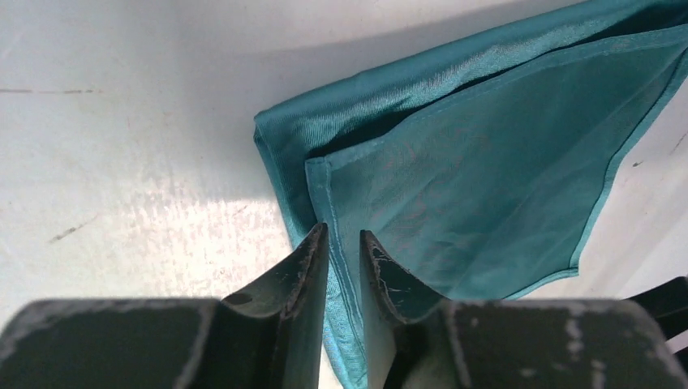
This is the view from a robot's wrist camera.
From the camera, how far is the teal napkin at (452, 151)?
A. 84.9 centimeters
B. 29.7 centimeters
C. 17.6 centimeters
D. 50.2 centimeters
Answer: C
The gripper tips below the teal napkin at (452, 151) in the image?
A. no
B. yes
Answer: B
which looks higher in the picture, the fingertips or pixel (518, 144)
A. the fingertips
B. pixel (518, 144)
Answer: B
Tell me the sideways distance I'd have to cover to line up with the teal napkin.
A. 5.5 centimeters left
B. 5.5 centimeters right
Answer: B
